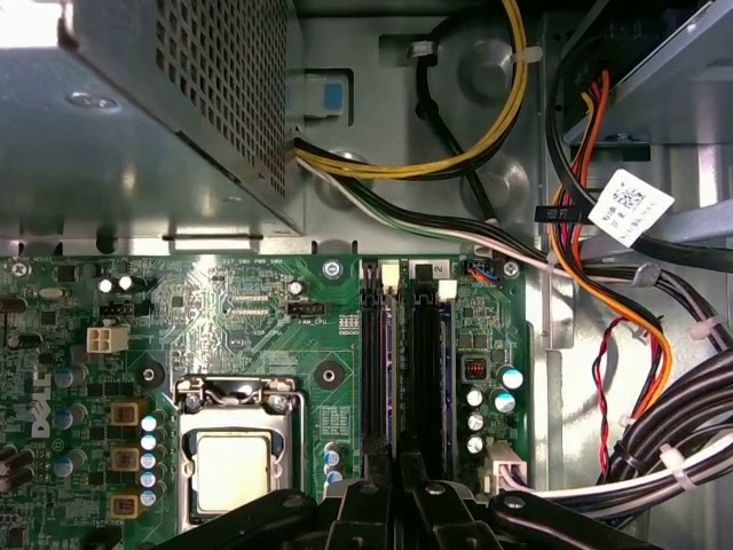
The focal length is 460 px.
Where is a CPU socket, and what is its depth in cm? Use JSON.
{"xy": [237, 444], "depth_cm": 17.9}
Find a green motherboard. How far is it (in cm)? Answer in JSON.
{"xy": [118, 348], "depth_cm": 18.2}
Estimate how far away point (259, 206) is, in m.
0.133
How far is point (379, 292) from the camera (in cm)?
16.9
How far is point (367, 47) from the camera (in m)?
0.201
